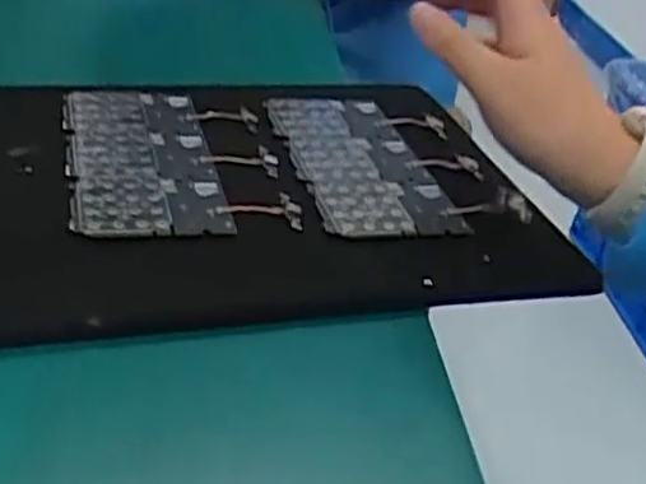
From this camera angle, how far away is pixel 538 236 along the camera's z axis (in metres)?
0.476

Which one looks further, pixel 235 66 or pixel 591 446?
pixel 235 66

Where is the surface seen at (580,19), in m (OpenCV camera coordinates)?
(0.568, -0.491, 1.987)

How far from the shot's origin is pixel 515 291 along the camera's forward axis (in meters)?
0.443

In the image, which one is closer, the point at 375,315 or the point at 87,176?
the point at 375,315

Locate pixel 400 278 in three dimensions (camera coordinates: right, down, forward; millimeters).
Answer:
(38, 18, 440)

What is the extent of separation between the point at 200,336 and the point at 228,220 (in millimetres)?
78

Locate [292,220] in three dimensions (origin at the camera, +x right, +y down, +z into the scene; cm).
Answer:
(-1.6, -1.1, 46.8)

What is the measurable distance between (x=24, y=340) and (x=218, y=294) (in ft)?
0.290

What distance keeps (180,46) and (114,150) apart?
548 millimetres

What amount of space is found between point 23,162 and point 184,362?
162 mm

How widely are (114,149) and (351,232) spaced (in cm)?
14.2

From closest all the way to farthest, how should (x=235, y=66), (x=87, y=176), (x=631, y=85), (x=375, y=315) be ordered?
(x=375, y=315) → (x=87, y=176) → (x=235, y=66) → (x=631, y=85)

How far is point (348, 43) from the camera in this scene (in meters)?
0.925

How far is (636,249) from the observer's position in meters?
0.380

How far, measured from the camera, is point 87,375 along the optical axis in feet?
1.254

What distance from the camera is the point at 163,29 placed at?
3.244 ft

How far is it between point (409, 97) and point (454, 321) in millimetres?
186

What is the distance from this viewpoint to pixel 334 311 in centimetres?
42.1

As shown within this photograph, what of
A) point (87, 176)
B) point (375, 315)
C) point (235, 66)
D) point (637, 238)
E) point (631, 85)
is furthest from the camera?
point (631, 85)

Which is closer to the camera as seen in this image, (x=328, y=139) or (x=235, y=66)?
(x=328, y=139)

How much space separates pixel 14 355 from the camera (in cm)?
37.3

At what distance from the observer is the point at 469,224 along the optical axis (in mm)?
478
